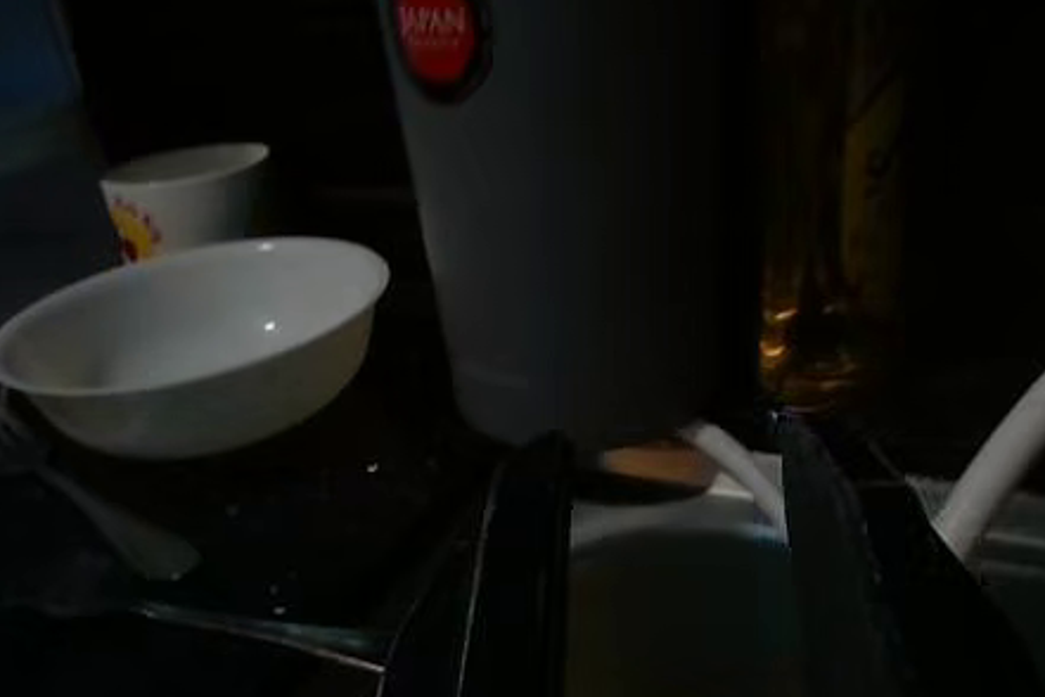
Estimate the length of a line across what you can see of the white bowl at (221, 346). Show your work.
True size ~ 12.4 cm
Opposite edges: (26, 393), (369, 312)
Size in pixels = sqrt((369 - 26)**2 + (393 - 312)**2) = 352 px
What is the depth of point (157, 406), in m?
0.340
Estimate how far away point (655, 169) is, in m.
0.321
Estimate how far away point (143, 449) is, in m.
0.355
